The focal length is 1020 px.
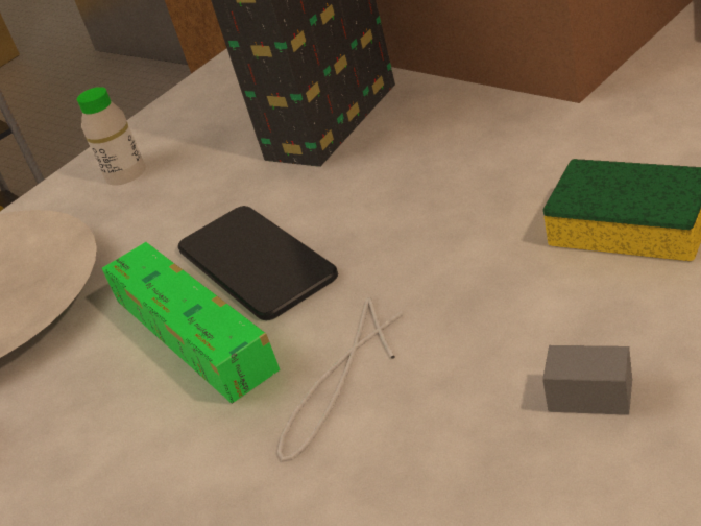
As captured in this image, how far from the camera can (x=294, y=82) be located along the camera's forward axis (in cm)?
91.8

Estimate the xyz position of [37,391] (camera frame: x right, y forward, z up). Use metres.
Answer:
(-0.245, 0.801, -0.101)

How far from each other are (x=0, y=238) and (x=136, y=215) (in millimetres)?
132

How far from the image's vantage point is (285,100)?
36.95 inches

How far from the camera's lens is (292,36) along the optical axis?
2.965 ft

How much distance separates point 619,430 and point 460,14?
497 millimetres

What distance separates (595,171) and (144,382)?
0.384 meters

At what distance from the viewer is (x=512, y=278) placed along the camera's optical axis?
775 mm

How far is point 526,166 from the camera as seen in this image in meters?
0.891

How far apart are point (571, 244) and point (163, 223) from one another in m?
0.386

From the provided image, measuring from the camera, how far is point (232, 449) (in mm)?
701

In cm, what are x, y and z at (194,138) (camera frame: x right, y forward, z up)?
(-16.4, 107.9, 13.1)

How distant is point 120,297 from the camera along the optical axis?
853 millimetres

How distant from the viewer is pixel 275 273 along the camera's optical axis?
32.95 inches

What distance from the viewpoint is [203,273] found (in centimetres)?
87.6

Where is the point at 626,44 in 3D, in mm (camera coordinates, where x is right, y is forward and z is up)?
(266, 986, 211)
